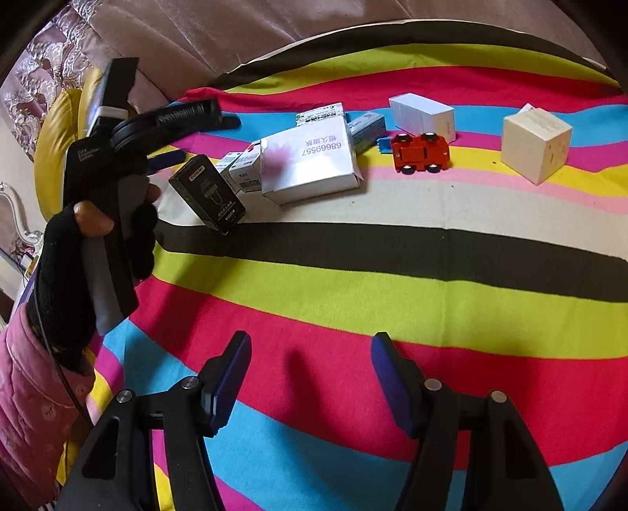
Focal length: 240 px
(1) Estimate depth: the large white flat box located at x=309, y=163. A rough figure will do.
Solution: 0.20 m
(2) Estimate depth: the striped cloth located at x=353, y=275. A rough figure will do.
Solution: 0.16 m
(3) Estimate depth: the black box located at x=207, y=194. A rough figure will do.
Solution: 0.22 m
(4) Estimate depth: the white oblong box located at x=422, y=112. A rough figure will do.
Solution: 0.19 m
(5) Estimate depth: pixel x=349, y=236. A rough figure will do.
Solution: 0.18 m
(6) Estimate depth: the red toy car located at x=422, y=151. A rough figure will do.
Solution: 0.18 m
